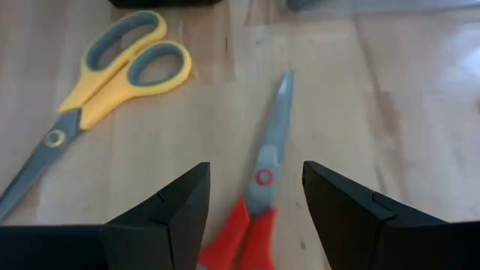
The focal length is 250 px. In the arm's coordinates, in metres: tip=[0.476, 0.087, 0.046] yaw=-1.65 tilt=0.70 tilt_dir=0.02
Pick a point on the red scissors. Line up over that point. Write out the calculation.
Red scissors: pixel (250, 221)
Where the gripper would land: (261, 186)
Gap right in the image ≈ -0.006 m
Gap up in the image ≈ -0.021 m
Image right, in the arm's axes = (cos(yaw), sin(yaw)) = (cos(-1.65), sin(-1.65)) = (-0.079, -0.997)
Image up, in the arm's axes = (-sin(yaw), cos(yaw)) = (0.997, -0.079)
Move = gap right · image right + gap up · image up = -0.006 · (-0.079, -0.997) + (-0.021) · (0.997, -0.079) = (-0.020, 0.008) m
New position = tip + move = (0.476, 0.087) + (-0.020, 0.008) = (0.456, 0.095) m
Length of the move = √((-0.020)² + 0.008²) = 0.022 m
Already lined up (within 0.02 m)? 0.022 ≥ 0.02, so no
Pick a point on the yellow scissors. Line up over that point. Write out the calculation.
Yellow scissors: pixel (110, 85)
Where the gripper would land: (261, 186)
Gap right in the image ≈ -0.104 m
Gap up in the image ≈ 0.068 m
Image right, in the arm's axes = (cos(yaw), sin(yaw)) = (cos(-1.65), sin(-1.65)) = (-0.079, -0.997)
Image up, in the arm's axes = (-sin(yaw), cos(yaw)) = (0.997, -0.079)
Move = gap right · image right + gap up · image up = -0.104 · (-0.079, -0.997) + 0.068 · (0.997, -0.079) = (0.076, 0.098) m
New position = tip + move = (0.476, 0.087) + (0.076, 0.098) = (0.552, 0.185) m
Length of the move = √(0.076² + 0.098²) = 0.124 m
Already lined up (within 0.02 m)? 0.124 ≥ 0.02, so no
